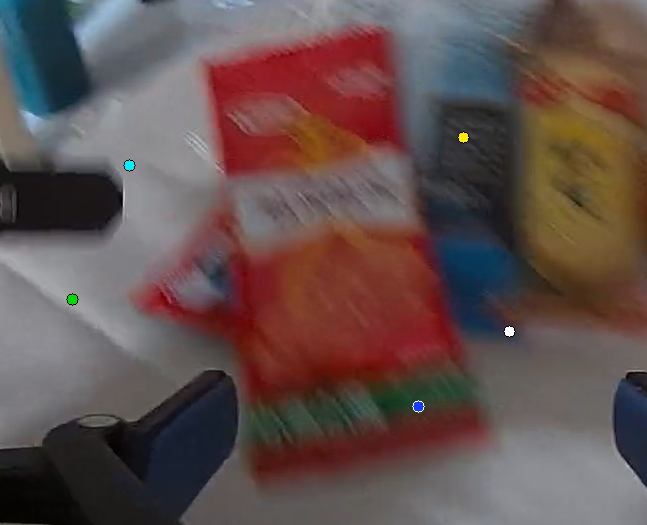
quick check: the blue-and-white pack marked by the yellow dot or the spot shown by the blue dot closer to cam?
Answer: the spot shown by the blue dot
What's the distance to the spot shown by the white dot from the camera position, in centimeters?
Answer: 21.2 centimeters
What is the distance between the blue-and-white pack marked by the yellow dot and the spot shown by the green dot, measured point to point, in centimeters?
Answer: 14.6 centimeters
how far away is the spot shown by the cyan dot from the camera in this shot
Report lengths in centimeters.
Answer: 30.9 centimeters
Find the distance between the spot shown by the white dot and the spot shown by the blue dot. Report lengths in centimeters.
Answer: 4.2 centimeters
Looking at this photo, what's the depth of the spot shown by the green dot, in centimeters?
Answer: 25.1 centimeters
